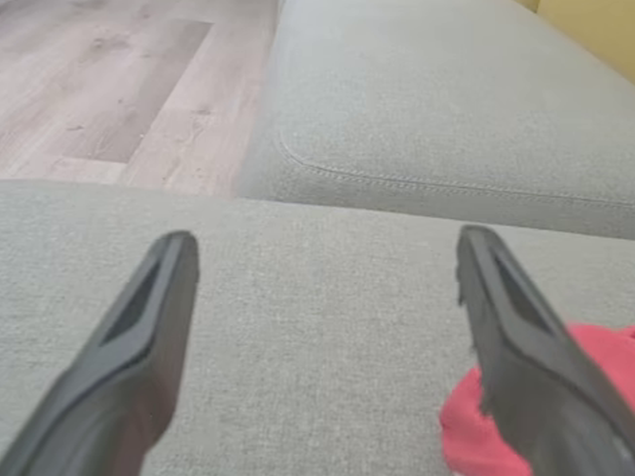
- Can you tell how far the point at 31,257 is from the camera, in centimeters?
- 37.7cm
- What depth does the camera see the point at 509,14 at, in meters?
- 1.263m
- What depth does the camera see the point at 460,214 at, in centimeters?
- 62.6cm
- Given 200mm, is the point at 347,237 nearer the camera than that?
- No
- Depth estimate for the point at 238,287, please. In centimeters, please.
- 36.7cm
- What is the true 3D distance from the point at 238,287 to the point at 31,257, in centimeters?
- 12.1cm
